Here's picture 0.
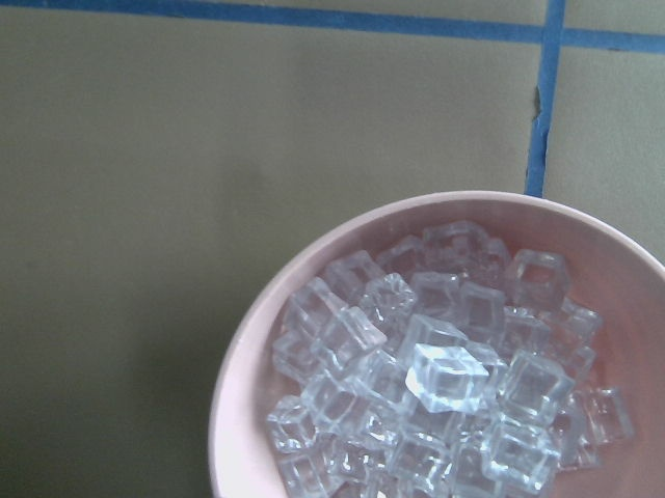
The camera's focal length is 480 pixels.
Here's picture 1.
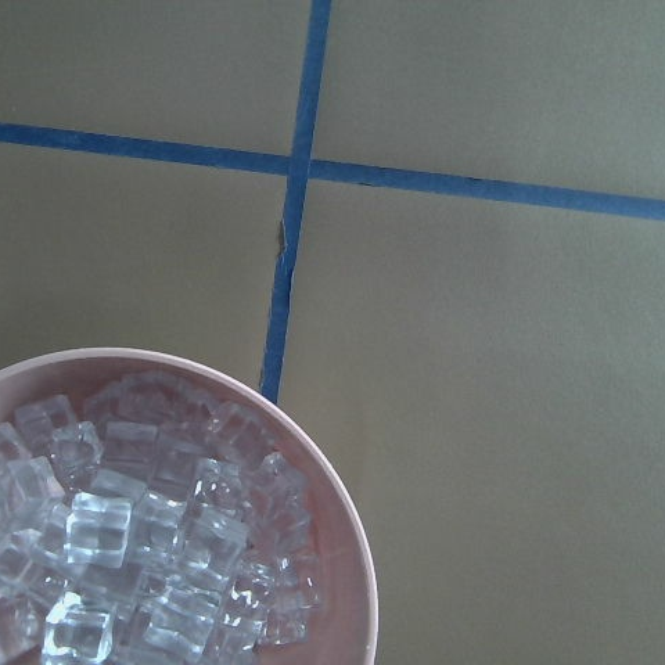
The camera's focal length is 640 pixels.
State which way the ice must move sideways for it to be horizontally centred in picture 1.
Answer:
right
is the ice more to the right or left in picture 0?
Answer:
right
